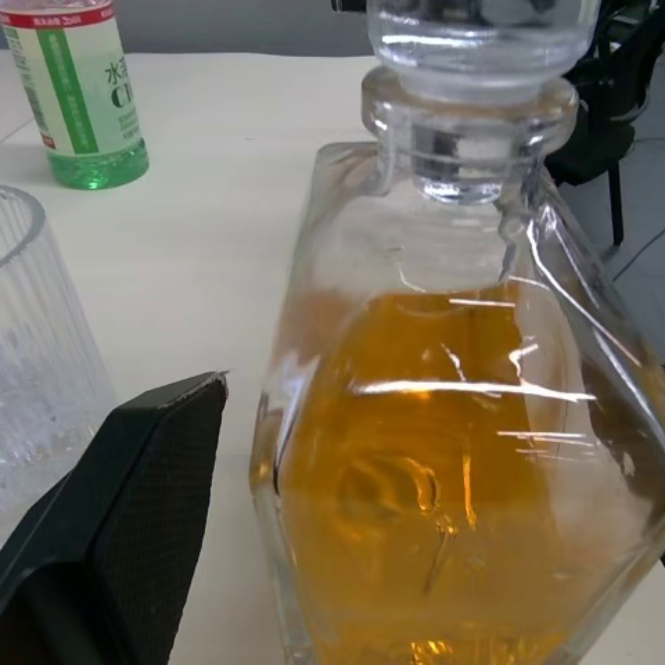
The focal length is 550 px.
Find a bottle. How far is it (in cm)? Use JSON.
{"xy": [65, 49], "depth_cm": 31.3}
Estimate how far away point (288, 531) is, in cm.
7.0
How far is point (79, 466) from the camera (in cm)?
6.6
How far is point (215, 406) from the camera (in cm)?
9.8
